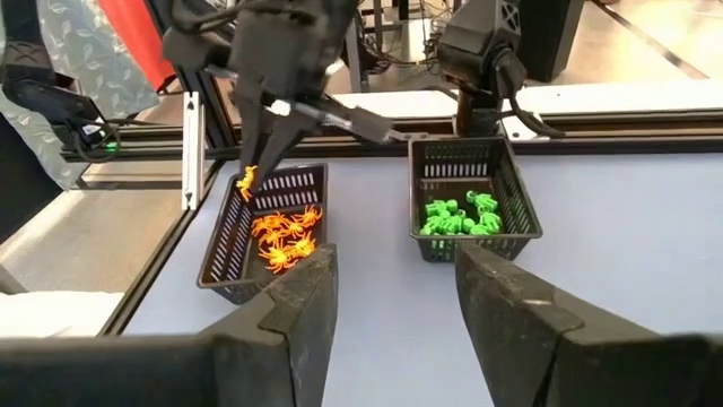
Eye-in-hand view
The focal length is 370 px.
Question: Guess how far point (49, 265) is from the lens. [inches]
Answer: It's roughly 60 inches from the lens.

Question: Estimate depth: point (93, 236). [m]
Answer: It's roughly 1.62 meters from the lens.

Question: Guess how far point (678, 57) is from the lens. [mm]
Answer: About 2403 millimeters.

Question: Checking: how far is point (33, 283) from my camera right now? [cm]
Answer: Its depth is about 146 centimeters.

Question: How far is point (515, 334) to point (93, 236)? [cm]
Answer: Close to 198 centimeters.

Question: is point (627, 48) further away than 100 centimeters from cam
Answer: yes

